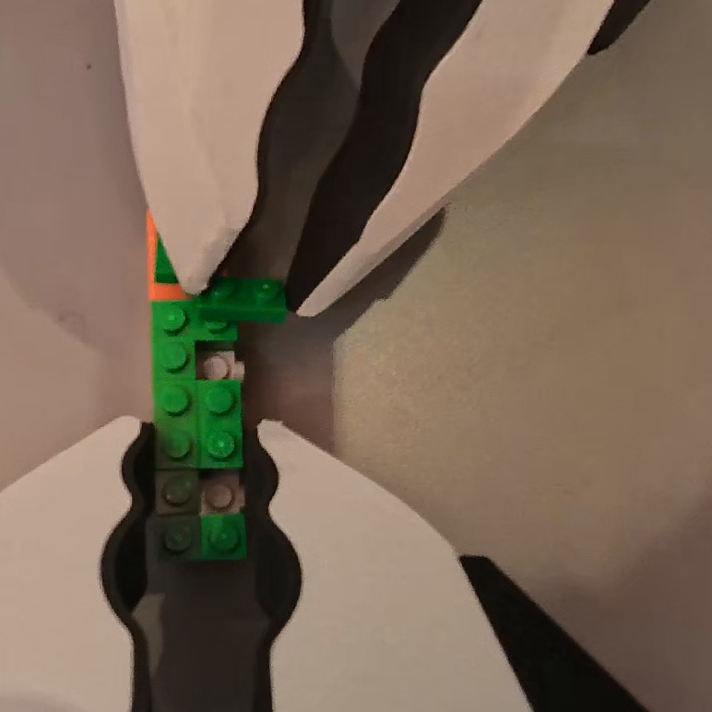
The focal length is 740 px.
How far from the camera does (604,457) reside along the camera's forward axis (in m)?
0.17

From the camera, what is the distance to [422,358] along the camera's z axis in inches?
6.61

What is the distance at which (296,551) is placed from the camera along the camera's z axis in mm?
93

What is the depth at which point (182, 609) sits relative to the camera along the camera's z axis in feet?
0.46

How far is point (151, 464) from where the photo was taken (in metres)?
0.12

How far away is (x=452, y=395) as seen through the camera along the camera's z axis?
16.7 centimetres
